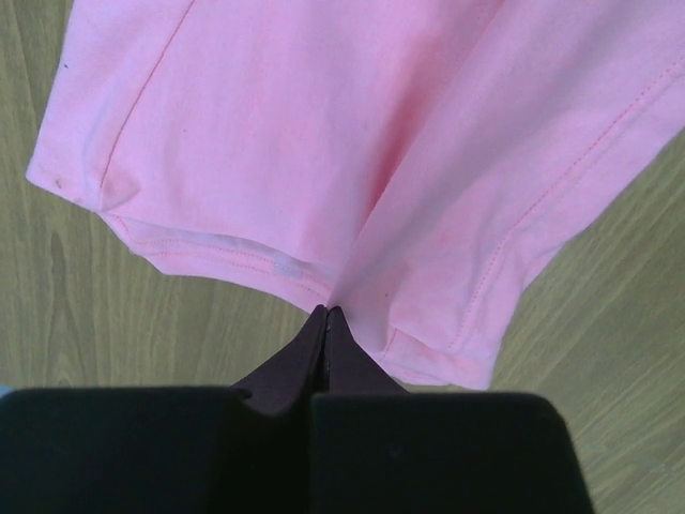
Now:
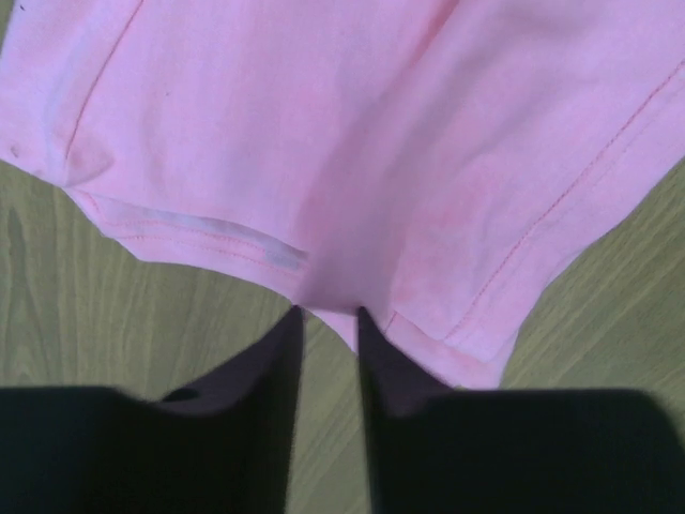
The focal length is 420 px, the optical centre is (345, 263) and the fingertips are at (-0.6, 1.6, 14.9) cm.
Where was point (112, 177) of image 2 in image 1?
[139, 202]
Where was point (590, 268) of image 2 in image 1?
[566, 269]
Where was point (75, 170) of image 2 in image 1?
[108, 197]
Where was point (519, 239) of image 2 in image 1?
[499, 245]
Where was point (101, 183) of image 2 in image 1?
[129, 208]
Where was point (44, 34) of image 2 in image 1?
[83, 86]
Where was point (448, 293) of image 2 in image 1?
[446, 305]
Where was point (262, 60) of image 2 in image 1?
[261, 101]
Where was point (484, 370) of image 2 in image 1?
[478, 370]
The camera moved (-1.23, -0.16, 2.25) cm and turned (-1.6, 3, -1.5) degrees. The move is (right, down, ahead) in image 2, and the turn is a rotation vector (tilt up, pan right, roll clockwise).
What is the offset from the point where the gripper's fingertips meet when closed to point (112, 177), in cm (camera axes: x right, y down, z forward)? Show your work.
Same point in image 1: (139, 202)
Lens distortion: small
With the camera's turn undone = (139, 202) rotated by (1.6, -3, 1.5) degrees = (112, 182)
Disparity in y = 182 - 177 = 5 px, too small to triangulate
Estimated depth ≈ 18.3 cm
Right of the camera ≈ -10.3 cm
Down from the camera ≈ -3.8 cm
From the fingertips = (right, down, depth) - fingertips = (-10.3, -3.8, 18.3) - (-0.6, 1.6, 14.9) = (-9.7, -5.4, 3.4) cm
Between the fingers? no
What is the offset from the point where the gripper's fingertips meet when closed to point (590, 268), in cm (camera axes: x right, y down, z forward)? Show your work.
Same point in image 1: (566, 269)
Lens distortion: small
With the camera's turn undone = (566, 269) rotated by (1.6, -3, 1.5) degrees = (539, 263)
Disparity in x = 539 - 590 = -51 px
Pixels from centre = 539 - 345 = 194 px
Depth = (focal length × move right - pixels from centre × move ahead) / disparity = (420 × (-1.23) - 194 × 2.25) / (-51) = (-516.6 - 436.5) / (-51) = -953.1 / (-51) = 18.7 cm
Right of the camera = (x - centre x) × depth / focal length = (590 - 345) × 18.7 / 420 = 10.9 cm
Down from the camera = (y - centre y) × depth / focal length = (268 - 263) × 18.7 / 420 = 0.2 cm
From the fingertips = (right, down, depth) - fingertips = (10.9, 0.2, 18.7) - (-0.6, 1.6, 14.9) = (11.5, -1.4, 3.8) cm
Between the fingers? no
